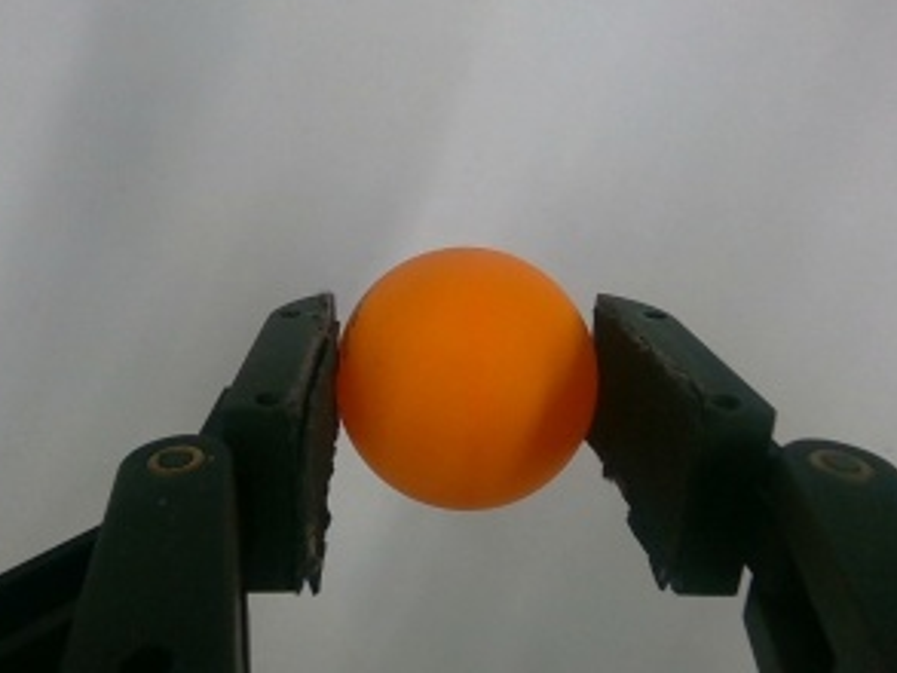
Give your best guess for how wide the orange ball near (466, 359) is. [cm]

3.4 cm

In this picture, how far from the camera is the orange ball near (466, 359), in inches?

3.2 in

